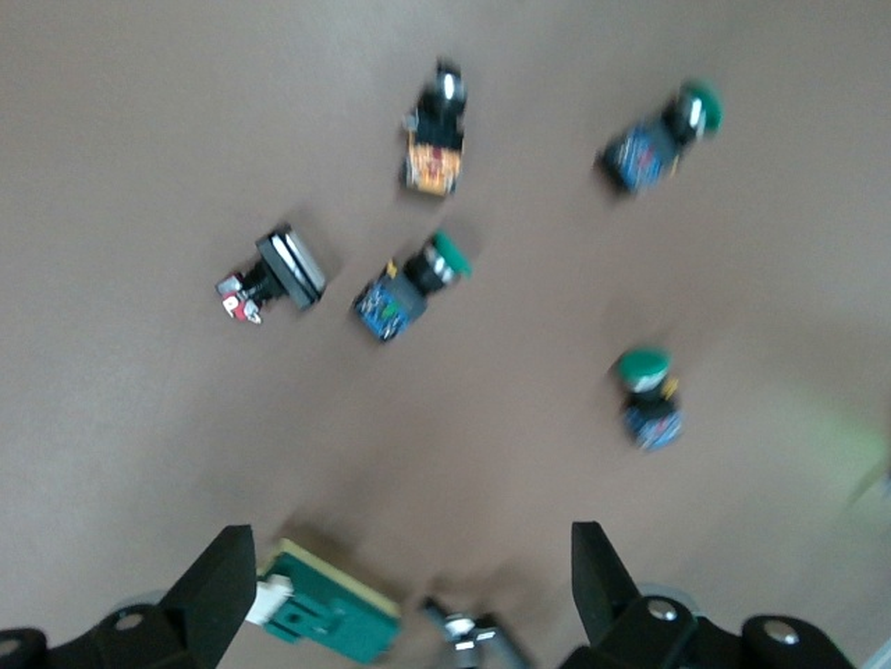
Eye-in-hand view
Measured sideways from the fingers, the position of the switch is 7.8 centimetres left.
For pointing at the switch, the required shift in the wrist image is down.
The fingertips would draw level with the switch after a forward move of 21.9 centimetres.
